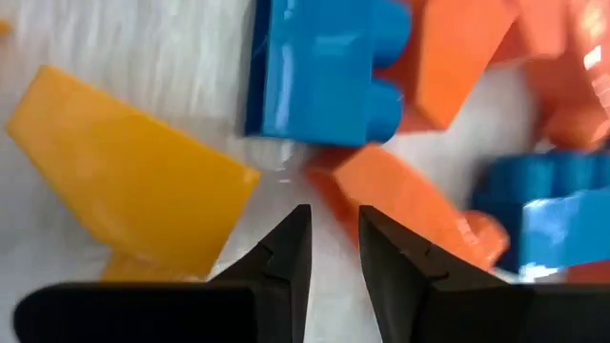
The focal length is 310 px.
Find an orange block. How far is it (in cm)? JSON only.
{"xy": [358, 177], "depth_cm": 11.6}
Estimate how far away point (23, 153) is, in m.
0.103
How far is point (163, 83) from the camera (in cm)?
11.7
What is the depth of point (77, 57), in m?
0.106
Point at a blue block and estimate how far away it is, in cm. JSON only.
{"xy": [543, 194], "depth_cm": 15.8}
